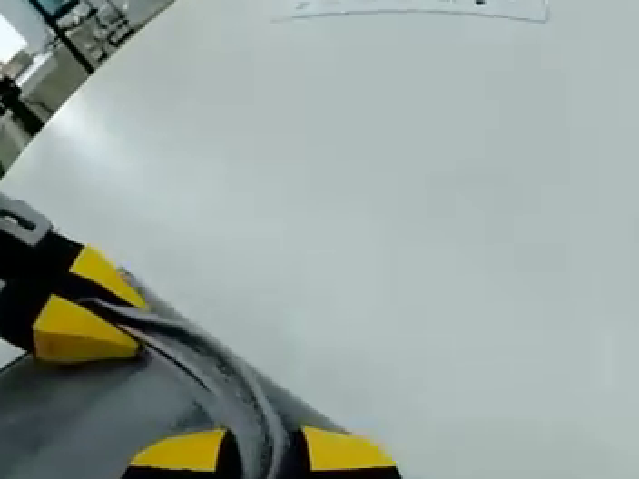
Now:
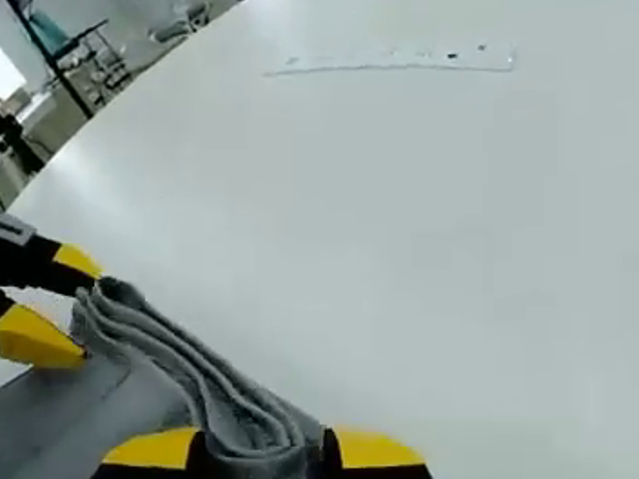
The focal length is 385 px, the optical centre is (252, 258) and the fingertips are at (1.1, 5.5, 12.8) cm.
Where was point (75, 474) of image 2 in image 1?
[82, 474]
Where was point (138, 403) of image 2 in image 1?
[149, 399]
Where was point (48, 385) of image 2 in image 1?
[45, 377]
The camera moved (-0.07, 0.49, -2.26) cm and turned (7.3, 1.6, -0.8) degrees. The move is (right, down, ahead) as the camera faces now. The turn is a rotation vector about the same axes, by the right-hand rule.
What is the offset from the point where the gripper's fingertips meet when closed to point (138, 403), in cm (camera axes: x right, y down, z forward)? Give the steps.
In image 1: (149, 399)
Lens distortion: too large to triangulate
Estimated depth ~ 16.3 cm
Right of the camera ~ -5.2 cm
Down from the camera ~ 6.7 cm
From the fingertips = (right, down, depth) - fingertips = (-5.2, 6.7, 16.3) - (1.1, 5.5, 12.8) = (-6.3, 1.2, 3.5) cm
Between the fingers? no
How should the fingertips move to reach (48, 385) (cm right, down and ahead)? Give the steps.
In image 1: (45, 377)
Lens distortion: too large to triangulate
Estimated depth ~ 18.8 cm
Right of the camera ~ -11.6 cm
Down from the camera ~ 7.2 cm
From the fingertips = (right, down, depth) - fingertips = (-11.6, 7.2, 18.8) - (1.1, 5.5, 12.8) = (-12.7, 1.7, 6.0) cm
Between the fingers? no
